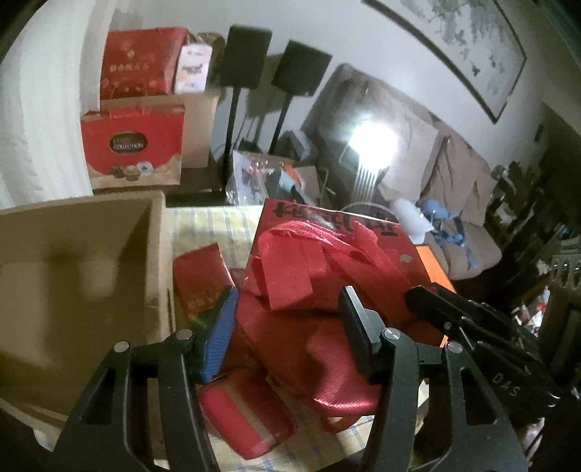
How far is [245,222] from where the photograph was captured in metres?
0.377

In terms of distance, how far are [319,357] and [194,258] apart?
0.776 ft

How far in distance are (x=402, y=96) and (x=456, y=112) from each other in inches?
26.73

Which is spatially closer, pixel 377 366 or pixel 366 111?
pixel 377 366

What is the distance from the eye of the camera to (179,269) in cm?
27.4

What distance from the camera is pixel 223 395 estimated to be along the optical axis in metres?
0.141

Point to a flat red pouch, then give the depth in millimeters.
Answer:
(247, 414), 135 millimeters

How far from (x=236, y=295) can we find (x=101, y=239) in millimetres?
225

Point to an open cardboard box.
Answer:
(73,276)

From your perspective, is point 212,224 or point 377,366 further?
point 212,224

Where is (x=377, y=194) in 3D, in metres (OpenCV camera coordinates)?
(0.283, -0.127, 0.673)

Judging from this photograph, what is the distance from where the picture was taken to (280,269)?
0.131 meters

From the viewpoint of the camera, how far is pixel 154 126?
0.457 metres

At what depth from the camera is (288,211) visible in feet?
0.592

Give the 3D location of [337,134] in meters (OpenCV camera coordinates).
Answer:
(0.208, -0.426, 0.881)

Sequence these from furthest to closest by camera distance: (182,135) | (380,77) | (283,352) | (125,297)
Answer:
(380,77) → (182,135) → (125,297) → (283,352)

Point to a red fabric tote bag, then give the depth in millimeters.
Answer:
[309, 291], 129 millimeters

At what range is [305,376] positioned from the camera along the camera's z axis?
10.0 cm

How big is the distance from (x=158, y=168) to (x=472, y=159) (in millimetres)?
1899

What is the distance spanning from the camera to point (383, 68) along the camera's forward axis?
2.807ft
